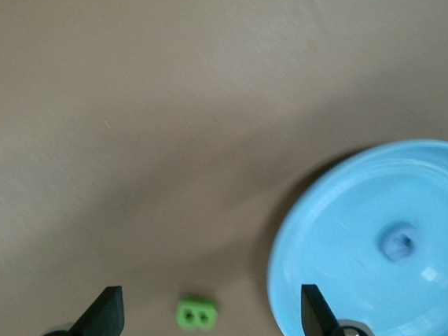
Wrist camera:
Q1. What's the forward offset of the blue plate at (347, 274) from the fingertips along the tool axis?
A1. 79 mm

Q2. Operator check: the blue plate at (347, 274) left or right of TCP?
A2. right

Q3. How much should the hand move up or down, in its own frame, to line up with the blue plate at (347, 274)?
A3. down: 26 mm

